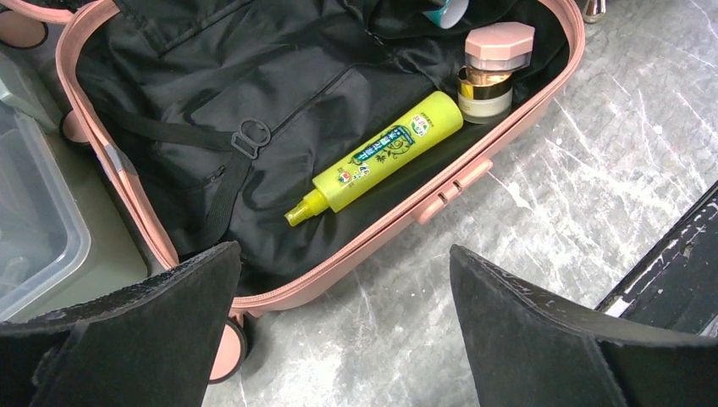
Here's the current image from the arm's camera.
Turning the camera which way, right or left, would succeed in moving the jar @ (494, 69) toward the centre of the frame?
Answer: right
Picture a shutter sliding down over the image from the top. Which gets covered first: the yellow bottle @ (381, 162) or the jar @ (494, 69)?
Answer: the jar
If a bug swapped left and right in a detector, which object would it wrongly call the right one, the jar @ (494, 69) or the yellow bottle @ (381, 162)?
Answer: the yellow bottle
